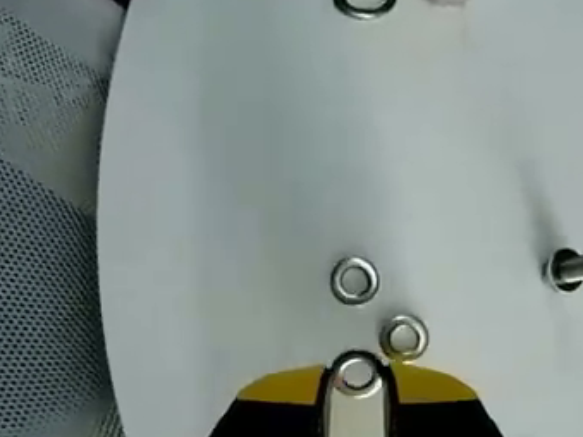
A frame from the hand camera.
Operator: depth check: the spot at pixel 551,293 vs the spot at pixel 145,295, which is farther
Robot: spot at pixel 145,295
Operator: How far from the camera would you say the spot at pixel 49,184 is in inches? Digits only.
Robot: 6.8
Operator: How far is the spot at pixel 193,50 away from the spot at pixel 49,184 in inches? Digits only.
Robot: 4.4
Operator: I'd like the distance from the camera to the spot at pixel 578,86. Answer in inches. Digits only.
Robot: 5.5
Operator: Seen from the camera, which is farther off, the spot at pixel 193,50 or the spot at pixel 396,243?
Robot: spot at pixel 193,50
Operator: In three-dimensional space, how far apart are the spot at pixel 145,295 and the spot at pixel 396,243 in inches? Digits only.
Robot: 4.5
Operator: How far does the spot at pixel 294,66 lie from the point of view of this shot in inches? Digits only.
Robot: 6.7
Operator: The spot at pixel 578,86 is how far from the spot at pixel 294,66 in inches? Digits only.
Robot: 6.1
